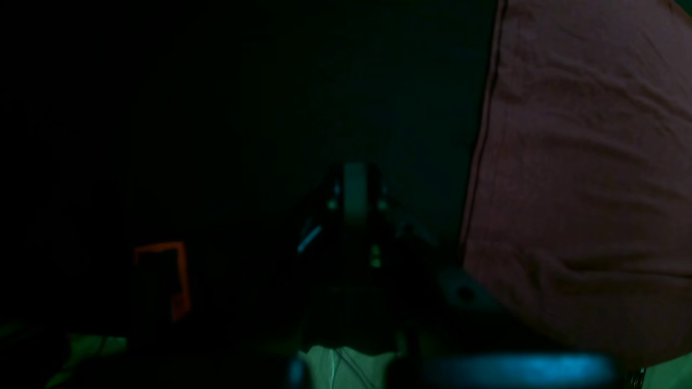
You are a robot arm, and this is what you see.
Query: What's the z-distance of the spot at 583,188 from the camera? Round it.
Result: about 25 cm
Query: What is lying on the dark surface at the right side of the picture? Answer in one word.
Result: Fabric
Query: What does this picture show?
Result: A very dim view from a gripper camera shows a dark surface with a piece of fabric on the right, a small angular outline at the lower left, and blurry dark gripper parts at the bottom centre.
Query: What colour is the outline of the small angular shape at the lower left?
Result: Orange-red
